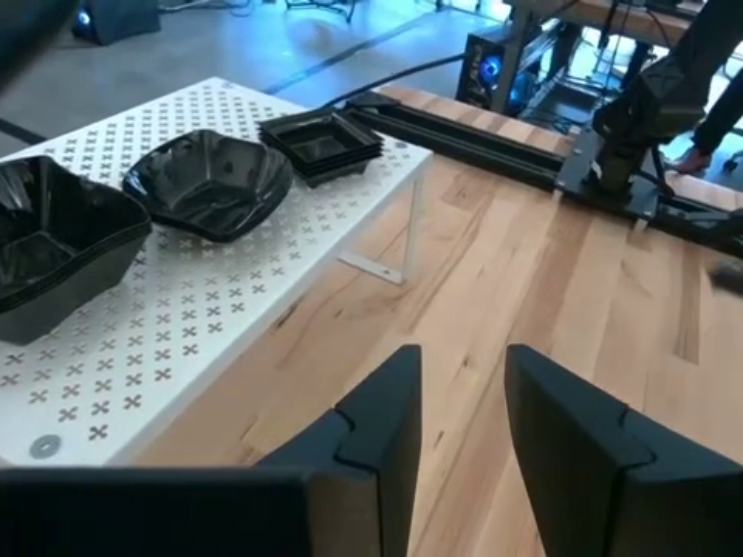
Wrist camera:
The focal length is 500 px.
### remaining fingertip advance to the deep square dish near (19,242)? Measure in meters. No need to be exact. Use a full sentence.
To be level with the deep square dish near (19,242), the gripper must still advance 0.14 meters.

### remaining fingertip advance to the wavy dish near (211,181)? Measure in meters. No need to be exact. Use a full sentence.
To be level with the wavy dish near (211,181), the gripper must still advance 0.22 meters.

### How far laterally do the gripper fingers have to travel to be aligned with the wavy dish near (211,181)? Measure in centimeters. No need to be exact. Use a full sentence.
Measured left/right from the fingertips, the wavy dish near (211,181) sits 14 centimeters left.

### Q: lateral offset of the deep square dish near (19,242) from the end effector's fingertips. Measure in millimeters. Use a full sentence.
The lateral move that lines the hand up with the deep square dish near (19,242) is 210 millimeters left.

